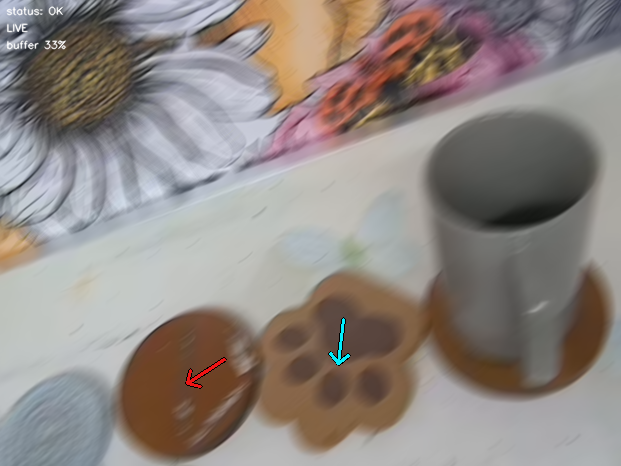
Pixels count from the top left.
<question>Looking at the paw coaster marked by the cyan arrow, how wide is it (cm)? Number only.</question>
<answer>11</answer>
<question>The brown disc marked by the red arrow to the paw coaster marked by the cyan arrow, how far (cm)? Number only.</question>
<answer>11</answer>
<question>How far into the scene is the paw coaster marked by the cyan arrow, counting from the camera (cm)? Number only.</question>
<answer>38</answer>
